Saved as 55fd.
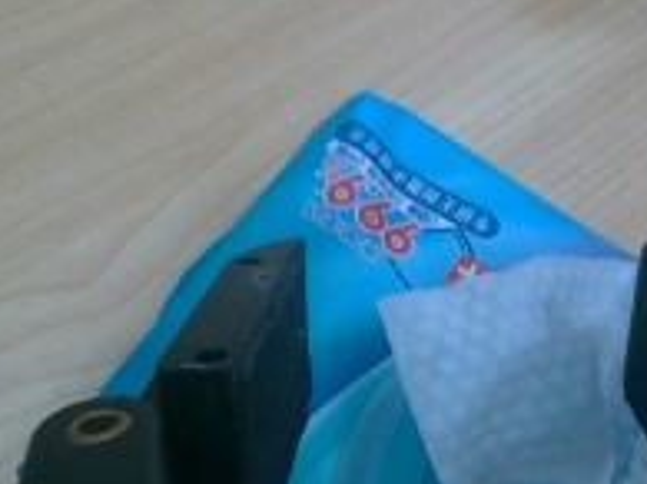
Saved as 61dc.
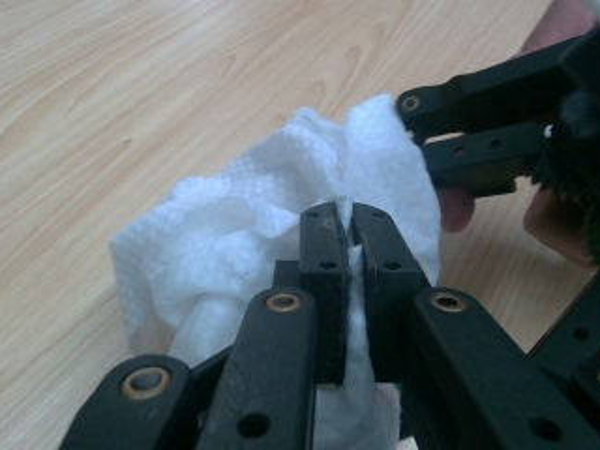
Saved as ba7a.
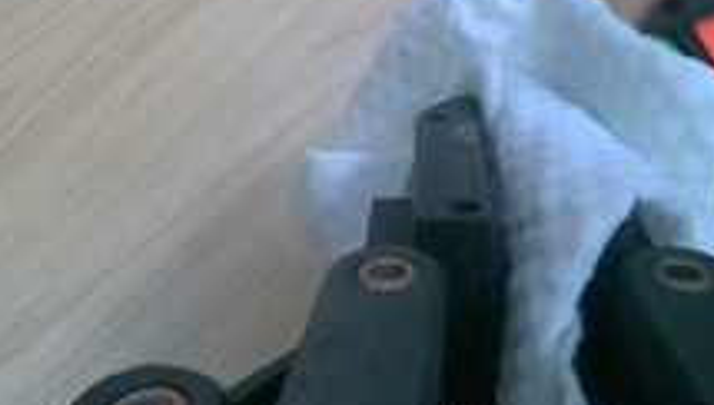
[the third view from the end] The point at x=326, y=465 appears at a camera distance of 0.115 m.
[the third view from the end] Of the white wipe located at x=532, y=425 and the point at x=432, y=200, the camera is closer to the white wipe located at x=532, y=425.
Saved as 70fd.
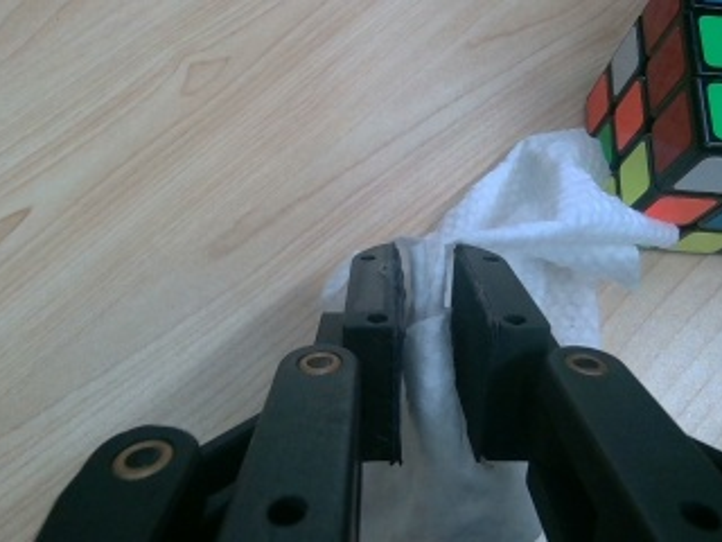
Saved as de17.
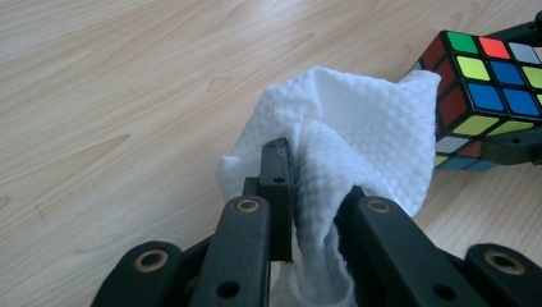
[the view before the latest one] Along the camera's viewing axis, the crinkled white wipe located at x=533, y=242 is 0.111 m out.
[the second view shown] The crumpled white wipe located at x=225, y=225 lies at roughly 0.125 m from the camera.
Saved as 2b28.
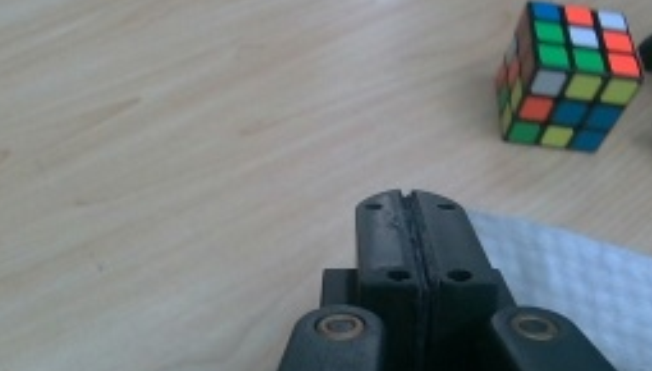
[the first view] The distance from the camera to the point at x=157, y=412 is 0.072 m.
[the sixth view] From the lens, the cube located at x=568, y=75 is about 0.276 m away.
